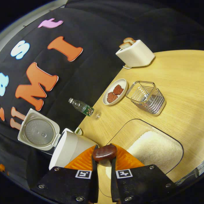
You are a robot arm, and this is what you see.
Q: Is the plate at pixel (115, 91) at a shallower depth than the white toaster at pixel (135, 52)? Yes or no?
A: no
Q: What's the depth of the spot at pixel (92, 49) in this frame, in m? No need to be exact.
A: approx. 0.65m
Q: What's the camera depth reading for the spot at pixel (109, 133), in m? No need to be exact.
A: approx. 0.41m
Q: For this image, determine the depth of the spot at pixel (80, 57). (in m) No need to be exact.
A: approx. 0.64m
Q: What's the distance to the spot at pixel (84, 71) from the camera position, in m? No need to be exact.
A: approx. 0.69m
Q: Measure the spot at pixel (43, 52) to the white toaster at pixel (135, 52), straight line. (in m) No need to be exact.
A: approx. 0.68m
